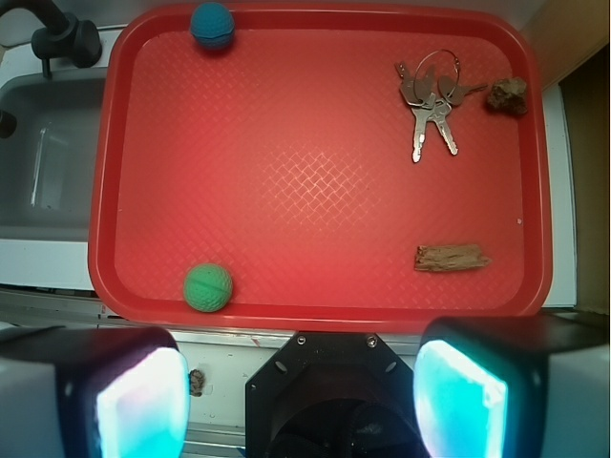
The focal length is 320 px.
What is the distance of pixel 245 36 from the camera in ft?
1.013

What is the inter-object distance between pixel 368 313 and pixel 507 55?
11.54 inches

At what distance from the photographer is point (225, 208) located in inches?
11.51

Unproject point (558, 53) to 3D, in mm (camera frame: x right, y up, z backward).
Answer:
(239, 160, -248)

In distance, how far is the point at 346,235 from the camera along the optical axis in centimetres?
28.6

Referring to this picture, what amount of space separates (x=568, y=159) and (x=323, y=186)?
245 mm

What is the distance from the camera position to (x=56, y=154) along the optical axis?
314 mm

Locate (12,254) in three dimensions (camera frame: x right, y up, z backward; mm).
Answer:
(-282, -21, -298)

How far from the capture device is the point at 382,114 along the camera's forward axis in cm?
29.5

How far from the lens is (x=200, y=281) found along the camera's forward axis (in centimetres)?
26.5

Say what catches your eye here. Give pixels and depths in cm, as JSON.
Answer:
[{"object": "brown rock", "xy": [507, 95], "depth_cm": 26.5}, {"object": "red tray", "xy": [286, 314], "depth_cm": 27.4}, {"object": "silver keys", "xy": [431, 101], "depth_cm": 29.1}]

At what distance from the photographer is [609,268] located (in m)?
0.243

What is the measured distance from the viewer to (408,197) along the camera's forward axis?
0.940ft

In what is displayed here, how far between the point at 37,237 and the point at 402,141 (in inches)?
14.54

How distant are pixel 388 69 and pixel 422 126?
0.221ft
